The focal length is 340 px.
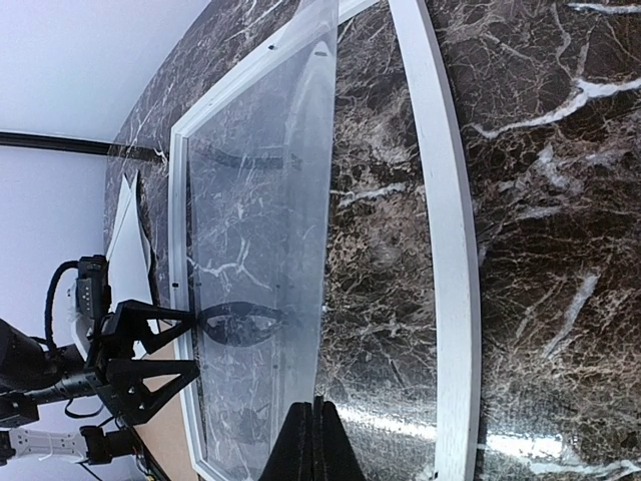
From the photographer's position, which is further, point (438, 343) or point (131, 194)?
point (131, 194)

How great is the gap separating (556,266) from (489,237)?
35 millimetres

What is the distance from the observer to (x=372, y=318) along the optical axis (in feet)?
0.626

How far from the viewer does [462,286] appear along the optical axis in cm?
14.3

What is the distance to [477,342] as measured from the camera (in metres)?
0.142

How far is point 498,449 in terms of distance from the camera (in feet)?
0.425

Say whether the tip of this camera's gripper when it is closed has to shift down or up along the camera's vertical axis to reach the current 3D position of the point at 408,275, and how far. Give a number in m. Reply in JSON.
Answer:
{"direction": "up", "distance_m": 0.034}

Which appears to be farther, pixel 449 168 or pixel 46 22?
pixel 46 22

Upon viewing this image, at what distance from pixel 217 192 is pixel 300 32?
17.0cm

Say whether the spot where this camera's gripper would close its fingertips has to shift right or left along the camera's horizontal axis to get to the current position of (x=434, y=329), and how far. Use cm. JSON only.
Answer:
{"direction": "right", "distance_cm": 6.2}

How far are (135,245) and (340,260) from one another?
459 millimetres

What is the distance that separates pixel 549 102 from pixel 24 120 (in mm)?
1012

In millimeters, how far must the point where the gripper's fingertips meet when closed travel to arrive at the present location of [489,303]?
98

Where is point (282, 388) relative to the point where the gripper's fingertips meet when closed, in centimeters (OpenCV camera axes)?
(-2.2, 6.1, 15.3)

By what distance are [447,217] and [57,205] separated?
0.984 meters

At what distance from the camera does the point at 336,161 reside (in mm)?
214

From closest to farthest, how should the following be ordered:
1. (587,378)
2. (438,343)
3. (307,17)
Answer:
(587,378), (438,343), (307,17)

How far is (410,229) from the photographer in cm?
17.5

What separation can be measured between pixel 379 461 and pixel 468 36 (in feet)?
0.819

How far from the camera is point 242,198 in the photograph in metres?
0.292

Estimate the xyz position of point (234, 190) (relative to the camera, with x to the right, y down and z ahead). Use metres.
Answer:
(-0.069, -0.045, 0.303)

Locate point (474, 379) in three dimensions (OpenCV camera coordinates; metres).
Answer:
(0.076, 0.064, 0.139)

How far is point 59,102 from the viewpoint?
59.9 centimetres

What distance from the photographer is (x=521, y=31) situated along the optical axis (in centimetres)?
12.5

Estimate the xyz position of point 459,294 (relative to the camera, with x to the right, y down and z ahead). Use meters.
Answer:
(0.067, 0.024, 0.144)

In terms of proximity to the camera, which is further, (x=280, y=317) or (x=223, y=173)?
(x=223, y=173)

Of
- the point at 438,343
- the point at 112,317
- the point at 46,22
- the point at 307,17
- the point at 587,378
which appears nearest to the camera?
the point at 587,378
